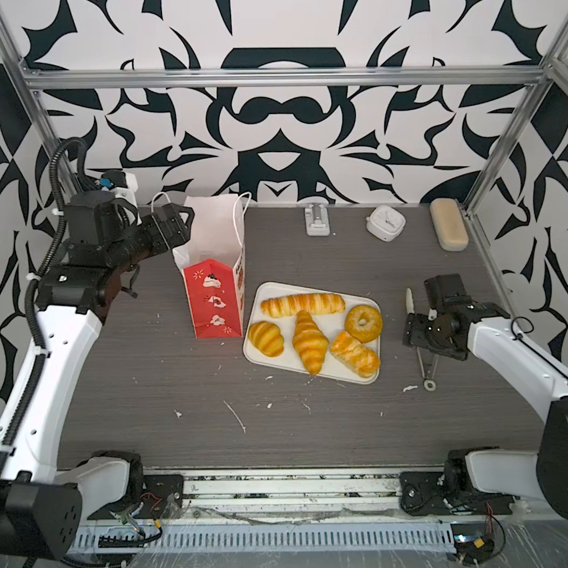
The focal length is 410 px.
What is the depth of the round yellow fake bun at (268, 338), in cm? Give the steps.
Edges: (254, 324), (282, 352)
True size ≈ 9.0 cm
Apparent size = √((282 − 254)² + (352 − 324)²) = 40 px
Distance from the camera = focal length × true size ÷ apparent size = 410 × 9.0 ÷ 40 = 92.2 cm
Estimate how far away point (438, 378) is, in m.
0.89
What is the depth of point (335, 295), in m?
1.01
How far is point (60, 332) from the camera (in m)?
0.46
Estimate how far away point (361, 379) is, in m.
0.89
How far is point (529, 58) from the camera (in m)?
0.94
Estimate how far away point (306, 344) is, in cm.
89.3
